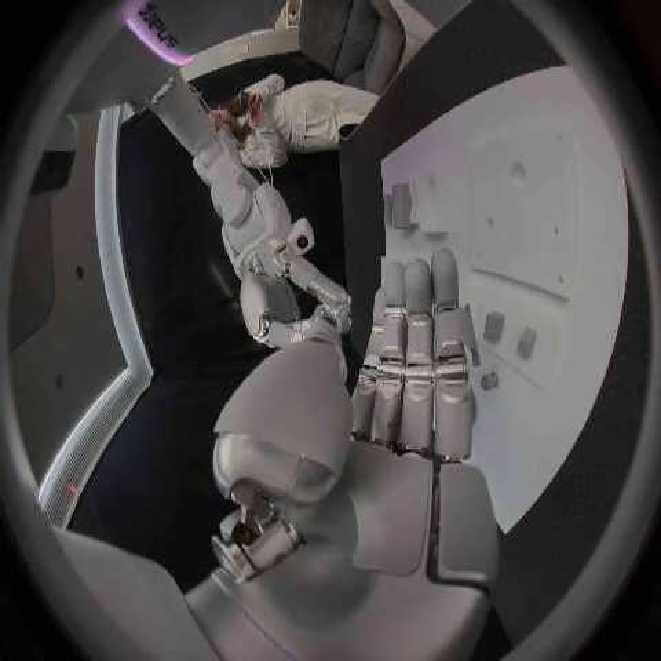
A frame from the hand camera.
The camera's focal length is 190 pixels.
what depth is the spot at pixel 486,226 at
Around 14 centimeters
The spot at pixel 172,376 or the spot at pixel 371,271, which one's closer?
The spot at pixel 371,271
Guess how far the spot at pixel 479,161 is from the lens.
Around 13 centimeters
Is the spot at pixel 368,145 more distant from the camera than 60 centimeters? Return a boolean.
False
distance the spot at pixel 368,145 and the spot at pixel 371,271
Around 26 centimeters
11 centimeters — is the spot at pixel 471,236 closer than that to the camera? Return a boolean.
False
